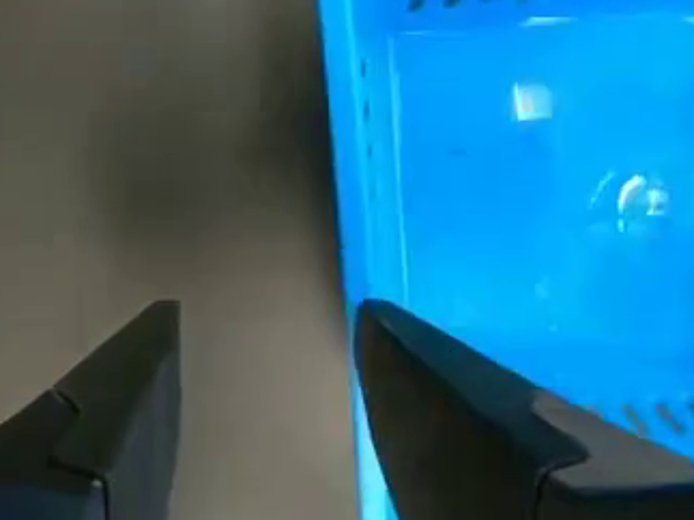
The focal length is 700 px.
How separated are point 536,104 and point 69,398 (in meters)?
0.127

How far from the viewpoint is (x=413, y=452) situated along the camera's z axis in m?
0.088

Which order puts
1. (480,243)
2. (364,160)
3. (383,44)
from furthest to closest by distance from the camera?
(480,243)
(383,44)
(364,160)

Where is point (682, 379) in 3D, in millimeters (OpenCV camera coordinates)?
(76, 27, 181)

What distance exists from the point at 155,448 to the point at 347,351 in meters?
0.099

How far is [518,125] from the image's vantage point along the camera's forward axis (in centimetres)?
16.5

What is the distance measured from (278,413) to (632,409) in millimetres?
82

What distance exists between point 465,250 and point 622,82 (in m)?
0.049

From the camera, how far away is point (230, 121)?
16.3cm

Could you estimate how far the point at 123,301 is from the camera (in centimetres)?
17.2

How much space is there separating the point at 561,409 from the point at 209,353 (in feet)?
0.379

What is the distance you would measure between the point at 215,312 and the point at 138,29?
0.071m

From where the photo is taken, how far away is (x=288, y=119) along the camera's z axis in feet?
0.536

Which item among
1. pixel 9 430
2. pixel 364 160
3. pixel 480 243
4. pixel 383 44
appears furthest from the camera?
pixel 480 243

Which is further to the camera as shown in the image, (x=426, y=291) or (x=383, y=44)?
(x=426, y=291)

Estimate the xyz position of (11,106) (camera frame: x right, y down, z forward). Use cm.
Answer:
(-8.2, -3.8, 15.9)

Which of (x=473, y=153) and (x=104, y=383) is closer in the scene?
(x=104, y=383)

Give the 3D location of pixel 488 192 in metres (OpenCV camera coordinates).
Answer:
(0.031, -0.016, 0.169)

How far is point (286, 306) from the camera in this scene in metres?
0.174

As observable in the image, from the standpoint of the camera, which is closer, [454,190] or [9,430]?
[9,430]

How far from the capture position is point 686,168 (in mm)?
169

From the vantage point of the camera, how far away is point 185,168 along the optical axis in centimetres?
16.5

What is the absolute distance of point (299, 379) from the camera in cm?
17.8
